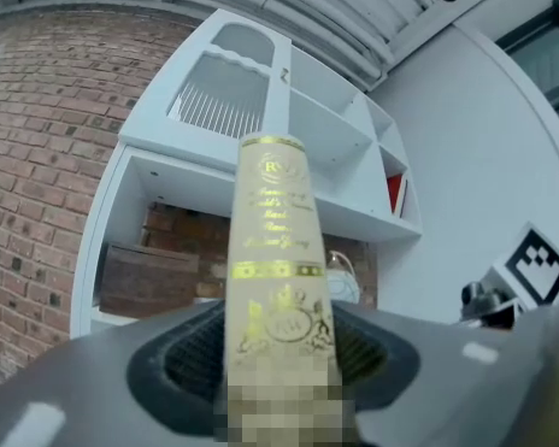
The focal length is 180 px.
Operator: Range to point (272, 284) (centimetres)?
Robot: 8.5
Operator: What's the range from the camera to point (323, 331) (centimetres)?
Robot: 8.2
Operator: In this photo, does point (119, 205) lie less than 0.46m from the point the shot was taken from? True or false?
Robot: True
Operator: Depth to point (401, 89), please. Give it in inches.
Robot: 43.3
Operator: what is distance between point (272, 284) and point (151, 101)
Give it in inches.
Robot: 14.2
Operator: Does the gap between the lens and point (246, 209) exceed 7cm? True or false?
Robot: True
